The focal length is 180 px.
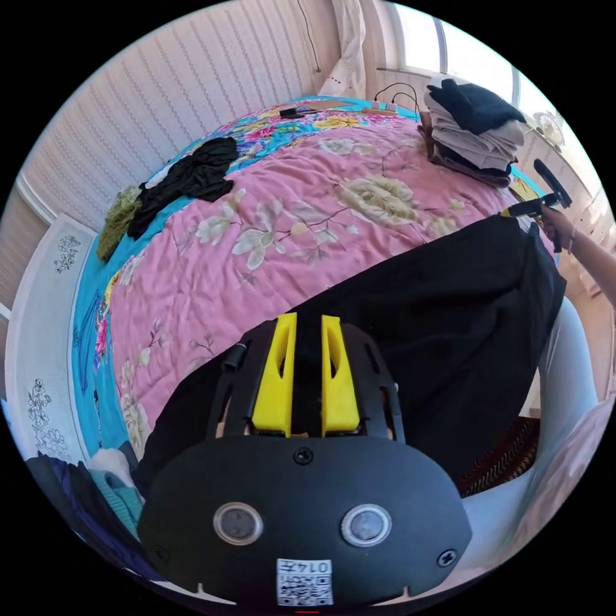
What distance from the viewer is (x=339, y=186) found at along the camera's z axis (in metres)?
0.357

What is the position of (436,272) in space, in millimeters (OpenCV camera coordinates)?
(197, -65, 237)

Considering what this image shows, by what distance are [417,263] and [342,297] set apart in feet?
0.443

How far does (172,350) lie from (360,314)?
0.347 m

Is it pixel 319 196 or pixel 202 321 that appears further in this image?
pixel 319 196

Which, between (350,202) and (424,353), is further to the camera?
(350,202)

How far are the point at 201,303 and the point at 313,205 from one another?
0.306 metres

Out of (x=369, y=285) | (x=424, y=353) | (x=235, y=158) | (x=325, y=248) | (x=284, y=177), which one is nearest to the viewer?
(x=424, y=353)

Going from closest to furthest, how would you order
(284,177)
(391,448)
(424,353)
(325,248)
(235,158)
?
(391,448), (424,353), (325,248), (284,177), (235,158)

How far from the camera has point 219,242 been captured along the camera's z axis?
13.79 inches

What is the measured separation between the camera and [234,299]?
0.298 m

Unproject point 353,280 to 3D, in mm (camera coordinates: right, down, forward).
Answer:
(65, -49, 260)

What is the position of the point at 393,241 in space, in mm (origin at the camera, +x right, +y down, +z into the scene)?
(152, -131, 292)

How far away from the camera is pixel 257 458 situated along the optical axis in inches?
1.76

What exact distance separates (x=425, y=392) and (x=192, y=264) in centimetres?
47.8

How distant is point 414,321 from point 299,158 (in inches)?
20.55

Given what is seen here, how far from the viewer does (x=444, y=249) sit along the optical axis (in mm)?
247

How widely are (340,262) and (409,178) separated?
0.331m

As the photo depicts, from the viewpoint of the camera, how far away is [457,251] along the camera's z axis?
9.49 inches

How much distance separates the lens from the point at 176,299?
1.053 feet

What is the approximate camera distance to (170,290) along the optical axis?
1.090ft

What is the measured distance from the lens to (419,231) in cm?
28.5
